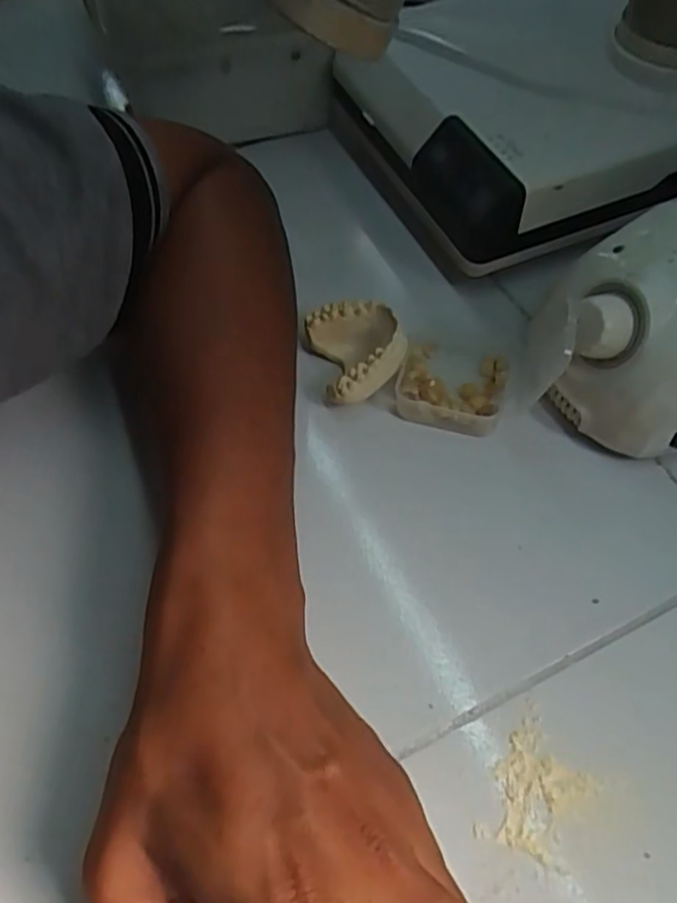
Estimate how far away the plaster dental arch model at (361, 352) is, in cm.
34.6
